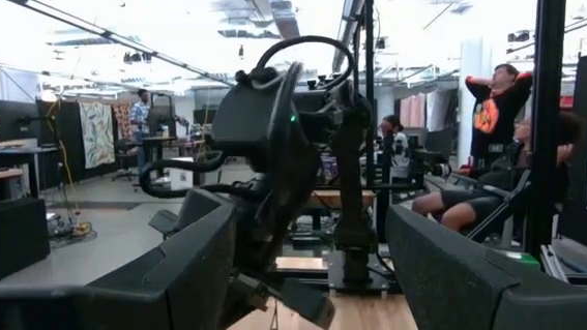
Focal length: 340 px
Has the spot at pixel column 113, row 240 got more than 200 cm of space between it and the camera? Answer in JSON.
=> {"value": true}
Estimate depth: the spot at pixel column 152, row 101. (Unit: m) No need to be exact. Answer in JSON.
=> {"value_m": 5.69}
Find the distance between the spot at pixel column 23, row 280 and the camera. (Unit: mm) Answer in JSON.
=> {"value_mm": 2715}
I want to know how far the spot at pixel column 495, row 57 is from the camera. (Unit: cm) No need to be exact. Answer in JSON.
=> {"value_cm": 469}
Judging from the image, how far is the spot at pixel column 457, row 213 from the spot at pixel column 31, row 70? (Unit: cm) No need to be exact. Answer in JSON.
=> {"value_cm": 629}
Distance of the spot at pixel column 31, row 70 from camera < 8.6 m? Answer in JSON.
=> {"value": true}
